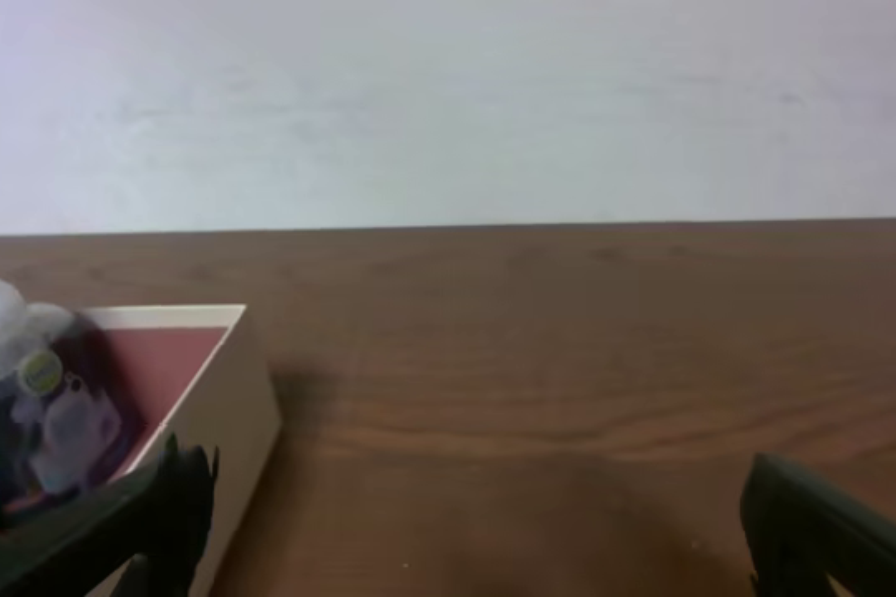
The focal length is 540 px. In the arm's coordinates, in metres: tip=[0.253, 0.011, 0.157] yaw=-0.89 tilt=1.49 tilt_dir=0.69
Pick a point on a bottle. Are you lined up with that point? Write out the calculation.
Bottle: at (15, 407)
Spot straight below the gripper: below the image
Offset right in the image ≈ -0.234 m
Offset up in the image ≈ 0.134 m
Image right, in the arm's axes = (cos(yaw), sin(yaw)) = (cos(-0.89), sin(-0.89)) = (0.629, -0.777)
Image up, in the arm's axes = (-sin(yaw), cos(yaw)) = (0.777, 0.629)
Move = offset right · image right + offset up · image up = -0.234 · (0.629, -0.777) + 0.134 · (0.777, 0.629) = (-0.043, 0.266) m
Goal = tip + move = (0.253, 0.011) + (-0.043, 0.266) = (0.210, 0.277) m
Length of the move = √((-0.043)² + 0.266²) = 0.269 m
Lined up (within 0.02 m)? 0.269 ≥ 0.02, so no
